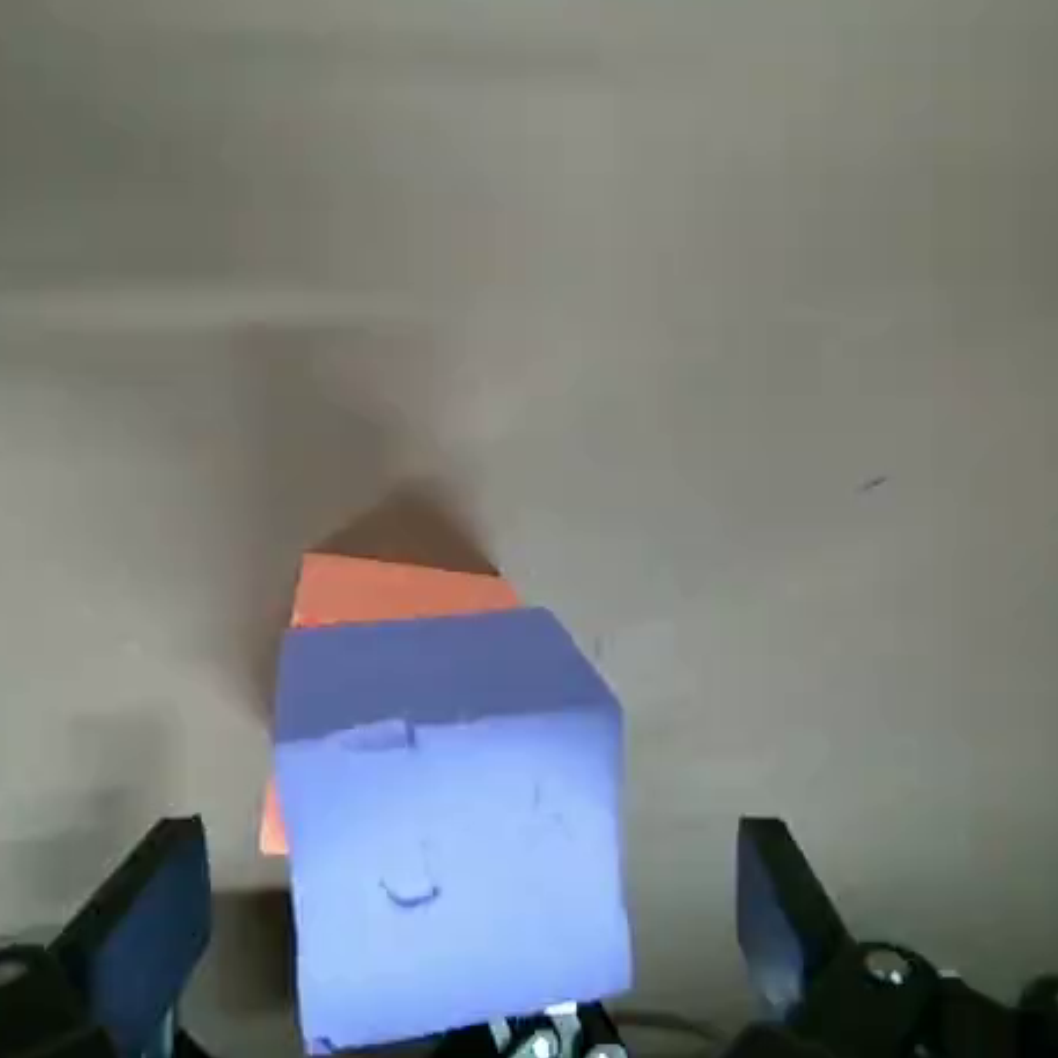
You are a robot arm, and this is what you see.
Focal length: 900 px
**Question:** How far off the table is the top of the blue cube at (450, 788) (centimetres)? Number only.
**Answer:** 12.6

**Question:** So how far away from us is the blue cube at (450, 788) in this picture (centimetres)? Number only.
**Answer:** 14.5

